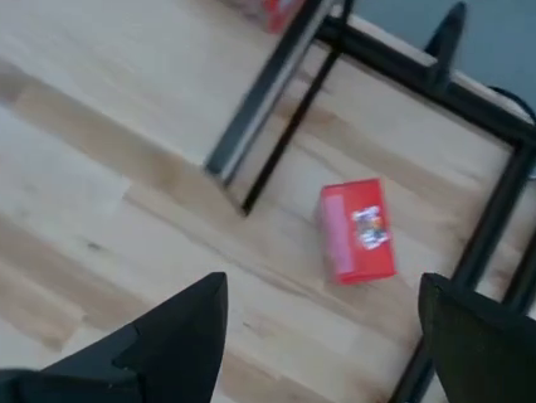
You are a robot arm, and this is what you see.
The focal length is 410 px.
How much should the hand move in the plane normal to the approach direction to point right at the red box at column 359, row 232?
right by 39 mm and down by 51 mm
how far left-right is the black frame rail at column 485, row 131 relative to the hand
right by 197 mm
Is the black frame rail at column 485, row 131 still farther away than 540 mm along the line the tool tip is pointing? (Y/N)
N
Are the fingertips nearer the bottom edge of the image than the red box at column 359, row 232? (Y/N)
Y
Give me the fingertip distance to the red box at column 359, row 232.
179 mm
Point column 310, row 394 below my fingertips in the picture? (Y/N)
Y
